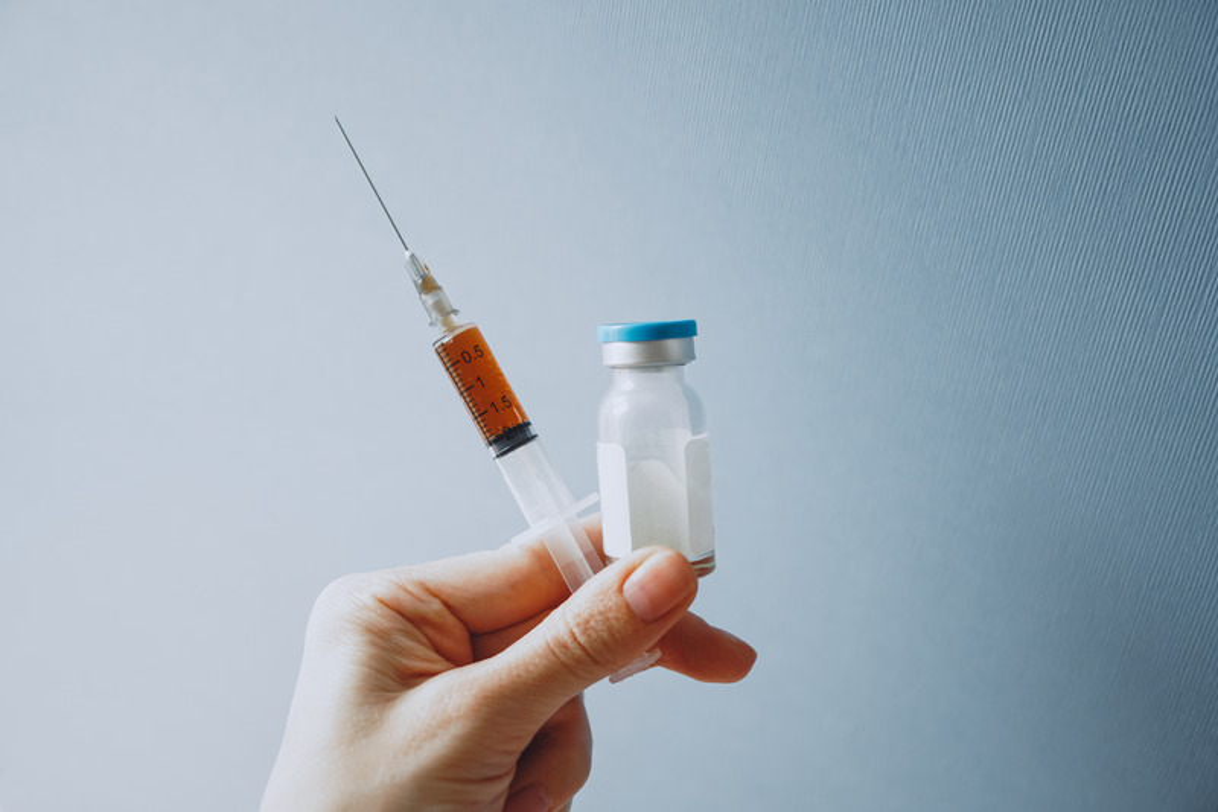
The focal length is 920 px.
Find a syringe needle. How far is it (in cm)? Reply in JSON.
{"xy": [370, 183], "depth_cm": 19.4}
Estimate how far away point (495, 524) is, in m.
0.27
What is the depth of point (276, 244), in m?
0.27
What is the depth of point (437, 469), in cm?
27.3
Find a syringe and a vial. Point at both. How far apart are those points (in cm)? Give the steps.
Syringe: at (503, 422), depth ≈ 19.8 cm
Vial: at (652, 445), depth ≈ 18.5 cm
Offset across the image ≈ 3.2 cm
Depth offset = 19.8 - 18.5 = 1.3 cm
Distance = √(offset across the image² + depth offset²) = √(3.2² + 1.3²) = 3.5 cm
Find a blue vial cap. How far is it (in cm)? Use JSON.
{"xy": [646, 331], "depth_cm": 17.2}
